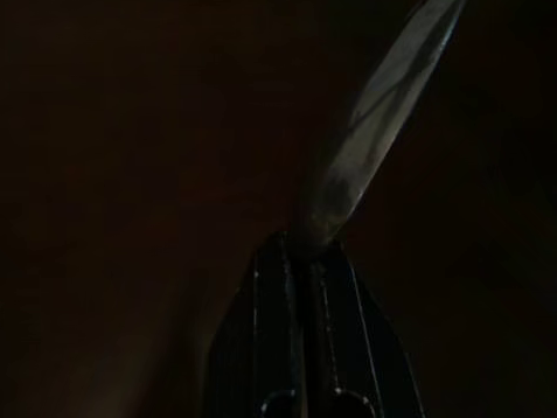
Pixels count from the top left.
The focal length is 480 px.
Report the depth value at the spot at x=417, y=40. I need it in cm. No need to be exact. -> Approximately 8 cm.
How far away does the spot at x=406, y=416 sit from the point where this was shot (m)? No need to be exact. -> That's 0.07 m.
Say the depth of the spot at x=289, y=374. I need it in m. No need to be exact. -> Somewhere near 0.07 m.
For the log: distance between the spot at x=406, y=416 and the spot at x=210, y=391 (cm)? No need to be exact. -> Around 3 cm.
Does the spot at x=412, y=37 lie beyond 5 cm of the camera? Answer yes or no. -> Yes
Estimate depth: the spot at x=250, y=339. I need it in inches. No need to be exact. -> That's 3 in.
